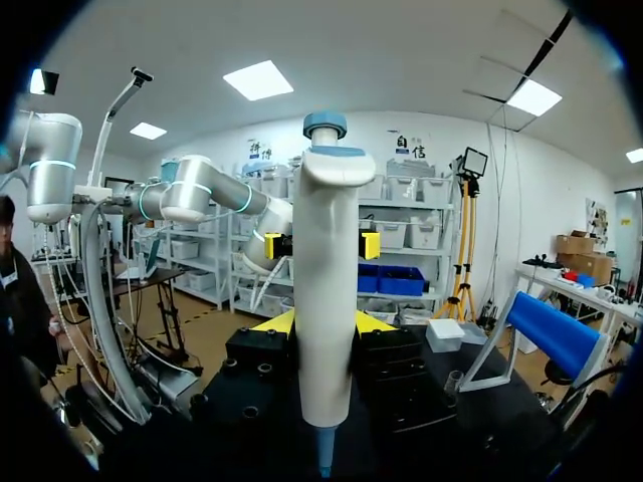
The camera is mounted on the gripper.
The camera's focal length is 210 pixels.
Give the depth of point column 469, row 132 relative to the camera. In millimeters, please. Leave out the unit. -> 2024
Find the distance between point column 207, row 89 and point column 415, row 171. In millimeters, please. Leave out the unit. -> 2641
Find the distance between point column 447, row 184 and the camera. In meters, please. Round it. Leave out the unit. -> 1.67
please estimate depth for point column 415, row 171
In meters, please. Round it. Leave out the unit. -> 2.22
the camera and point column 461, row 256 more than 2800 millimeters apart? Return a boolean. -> False
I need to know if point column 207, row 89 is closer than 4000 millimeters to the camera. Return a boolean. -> True
